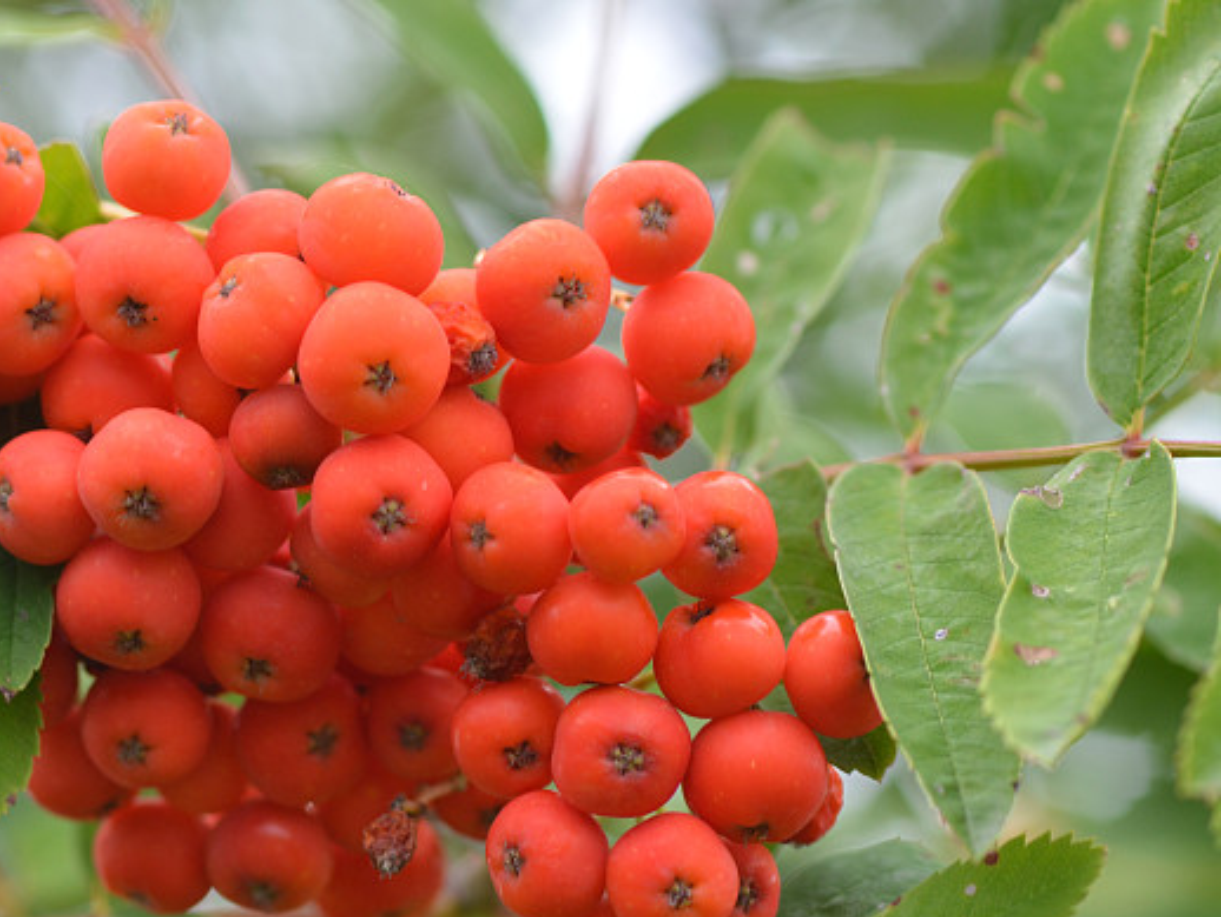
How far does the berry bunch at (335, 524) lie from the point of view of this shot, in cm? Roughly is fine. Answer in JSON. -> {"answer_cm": 18}
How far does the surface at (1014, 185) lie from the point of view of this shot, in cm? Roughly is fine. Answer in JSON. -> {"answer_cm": 21}
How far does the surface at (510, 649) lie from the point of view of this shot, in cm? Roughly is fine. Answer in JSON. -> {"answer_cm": 18}
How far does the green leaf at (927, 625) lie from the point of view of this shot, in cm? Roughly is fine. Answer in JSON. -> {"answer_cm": 17}
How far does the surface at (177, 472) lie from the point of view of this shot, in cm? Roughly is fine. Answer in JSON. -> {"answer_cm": 18}
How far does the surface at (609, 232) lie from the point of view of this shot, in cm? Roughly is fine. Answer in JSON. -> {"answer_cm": 19}
